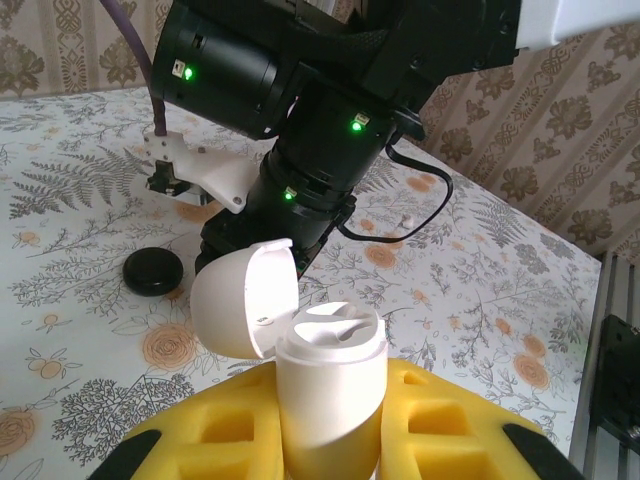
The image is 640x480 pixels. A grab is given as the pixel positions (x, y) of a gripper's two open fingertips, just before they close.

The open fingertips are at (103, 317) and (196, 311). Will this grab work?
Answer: No

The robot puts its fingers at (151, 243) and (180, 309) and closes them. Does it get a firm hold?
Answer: Yes

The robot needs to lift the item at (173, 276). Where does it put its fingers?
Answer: [[109, 277], [195, 277]]

